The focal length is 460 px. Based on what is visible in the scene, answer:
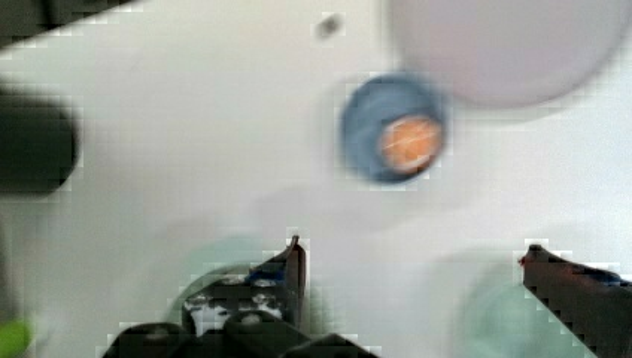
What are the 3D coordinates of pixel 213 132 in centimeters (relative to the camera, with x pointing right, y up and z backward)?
(-10.8, 4.4, -46.3)

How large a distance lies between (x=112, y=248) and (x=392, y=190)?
29.0cm

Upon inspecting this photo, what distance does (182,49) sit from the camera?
447 mm

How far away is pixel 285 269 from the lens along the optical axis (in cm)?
13.2

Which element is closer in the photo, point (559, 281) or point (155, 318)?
point (559, 281)

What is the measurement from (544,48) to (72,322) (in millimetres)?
549

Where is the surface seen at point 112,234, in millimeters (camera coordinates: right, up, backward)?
(-210, -59, -466)

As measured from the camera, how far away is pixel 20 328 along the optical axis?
459mm

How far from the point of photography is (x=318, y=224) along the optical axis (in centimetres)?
48.2

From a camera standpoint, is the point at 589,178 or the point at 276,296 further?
the point at 589,178

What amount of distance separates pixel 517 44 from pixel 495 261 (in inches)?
8.72

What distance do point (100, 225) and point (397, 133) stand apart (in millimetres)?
311

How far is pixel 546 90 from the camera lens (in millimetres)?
465

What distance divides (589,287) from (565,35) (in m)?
0.409

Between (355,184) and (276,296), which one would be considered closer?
(276,296)

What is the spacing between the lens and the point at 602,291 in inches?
4.93

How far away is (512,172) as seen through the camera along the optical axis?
47.0cm

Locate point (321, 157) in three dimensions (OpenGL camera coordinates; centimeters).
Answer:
(-0.1, 1.9, -47.4)

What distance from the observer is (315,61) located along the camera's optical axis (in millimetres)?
465

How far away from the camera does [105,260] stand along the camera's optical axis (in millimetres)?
467

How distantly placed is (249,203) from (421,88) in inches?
8.26
